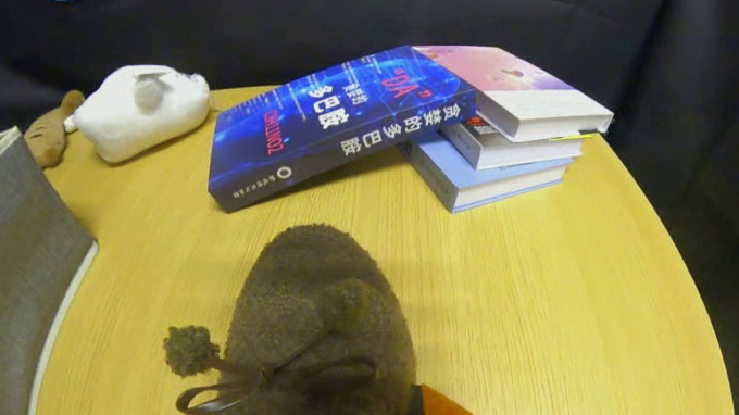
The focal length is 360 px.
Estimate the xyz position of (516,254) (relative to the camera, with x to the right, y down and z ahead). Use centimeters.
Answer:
(13.5, 4.8, 30.5)

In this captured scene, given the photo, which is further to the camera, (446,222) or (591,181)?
(591,181)

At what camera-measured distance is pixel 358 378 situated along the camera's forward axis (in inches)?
4.38

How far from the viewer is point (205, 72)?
606mm

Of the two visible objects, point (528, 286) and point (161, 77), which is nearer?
point (528, 286)

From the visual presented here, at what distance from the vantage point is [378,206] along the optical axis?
35.0cm

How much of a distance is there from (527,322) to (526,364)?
0.136 feet

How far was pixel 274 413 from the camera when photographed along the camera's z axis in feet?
0.32

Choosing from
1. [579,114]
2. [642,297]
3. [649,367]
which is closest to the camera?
[649,367]

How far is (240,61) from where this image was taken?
0.60m

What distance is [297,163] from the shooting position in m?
0.33

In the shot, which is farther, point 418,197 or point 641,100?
point 641,100

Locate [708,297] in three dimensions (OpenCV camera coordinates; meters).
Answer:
(0.804, 0.213, 0.533)

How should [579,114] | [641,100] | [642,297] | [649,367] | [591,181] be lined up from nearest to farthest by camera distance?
[649,367] → [642,297] → [579,114] → [591,181] → [641,100]

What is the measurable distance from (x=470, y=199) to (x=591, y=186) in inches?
7.36

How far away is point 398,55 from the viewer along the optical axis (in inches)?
16.53

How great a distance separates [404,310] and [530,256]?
5.31 inches

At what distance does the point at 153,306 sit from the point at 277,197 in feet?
0.57

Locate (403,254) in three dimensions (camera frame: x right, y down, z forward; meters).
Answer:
(0.029, 0.047, 0.305)

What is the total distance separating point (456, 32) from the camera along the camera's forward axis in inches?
23.08

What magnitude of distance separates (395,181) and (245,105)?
0.23 m

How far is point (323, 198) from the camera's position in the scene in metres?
0.36

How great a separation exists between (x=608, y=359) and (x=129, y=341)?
0.40 m
